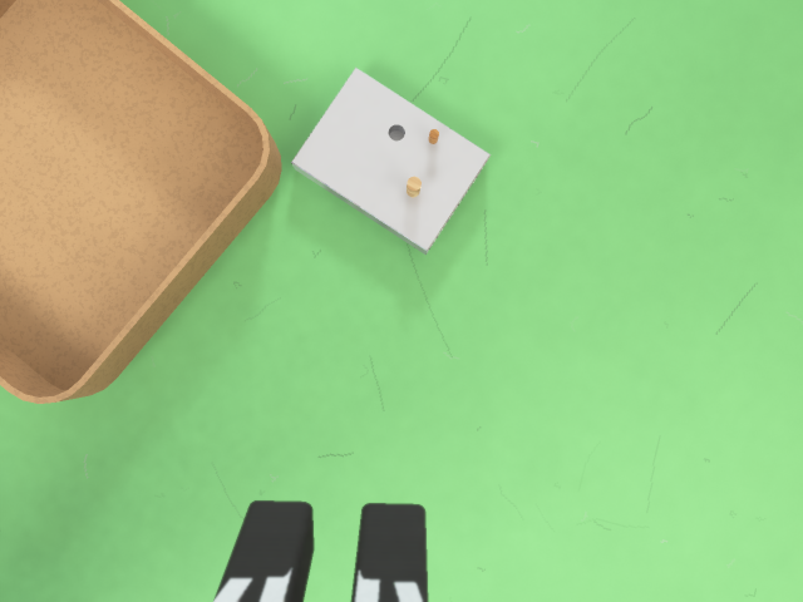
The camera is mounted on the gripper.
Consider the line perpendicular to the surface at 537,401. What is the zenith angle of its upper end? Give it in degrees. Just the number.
0

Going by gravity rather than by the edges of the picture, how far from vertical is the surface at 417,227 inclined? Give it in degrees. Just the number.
90

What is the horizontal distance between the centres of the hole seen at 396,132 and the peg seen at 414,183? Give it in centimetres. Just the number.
3

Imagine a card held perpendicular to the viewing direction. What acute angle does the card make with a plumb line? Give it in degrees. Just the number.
87

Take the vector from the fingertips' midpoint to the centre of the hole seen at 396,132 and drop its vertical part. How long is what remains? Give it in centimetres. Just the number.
12

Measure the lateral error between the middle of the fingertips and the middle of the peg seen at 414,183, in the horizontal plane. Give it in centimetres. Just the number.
9

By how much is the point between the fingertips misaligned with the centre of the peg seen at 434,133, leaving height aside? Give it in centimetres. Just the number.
12

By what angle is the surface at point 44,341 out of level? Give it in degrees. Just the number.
0

